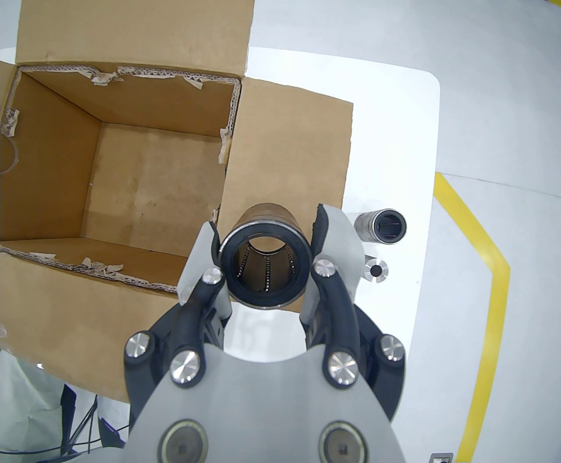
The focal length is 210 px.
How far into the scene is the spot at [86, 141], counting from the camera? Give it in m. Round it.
roughly 0.35 m

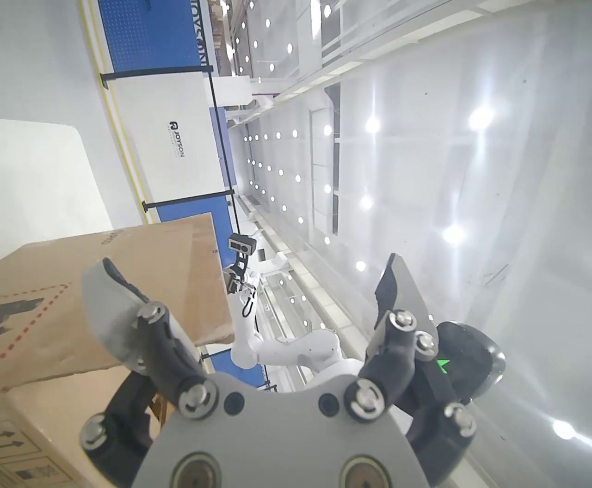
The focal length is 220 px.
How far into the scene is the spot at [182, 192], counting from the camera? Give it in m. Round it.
roughly 2.79 m

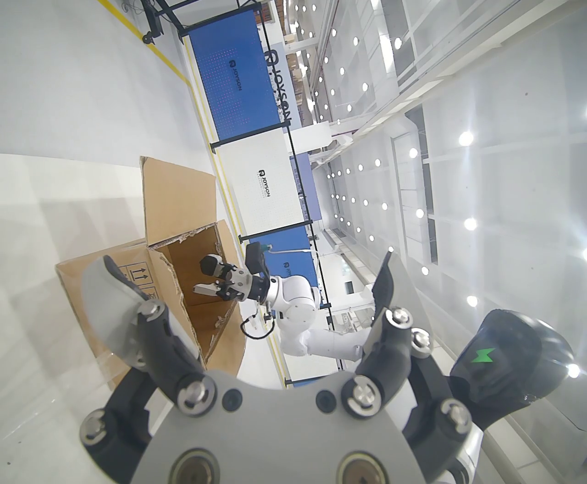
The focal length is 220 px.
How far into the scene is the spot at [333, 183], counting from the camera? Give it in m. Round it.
roughly 7.72 m

